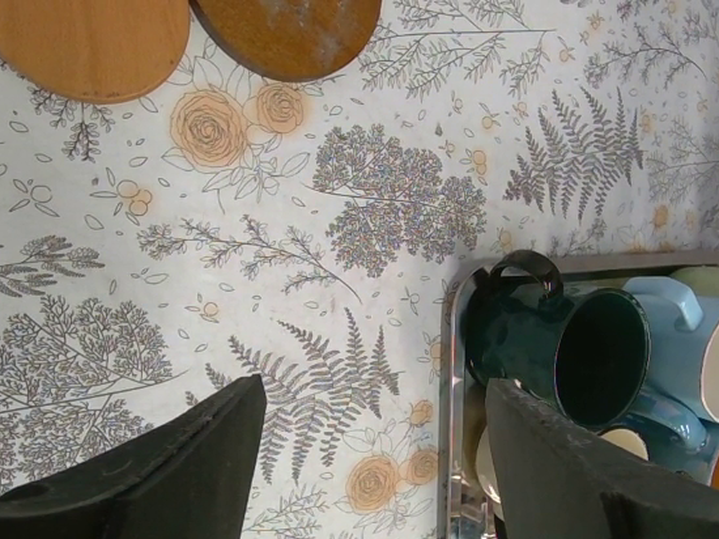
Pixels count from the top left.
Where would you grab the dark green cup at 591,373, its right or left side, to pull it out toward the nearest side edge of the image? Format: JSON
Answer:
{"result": "right"}
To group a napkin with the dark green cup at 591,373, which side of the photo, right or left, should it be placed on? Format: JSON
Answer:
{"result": "right"}
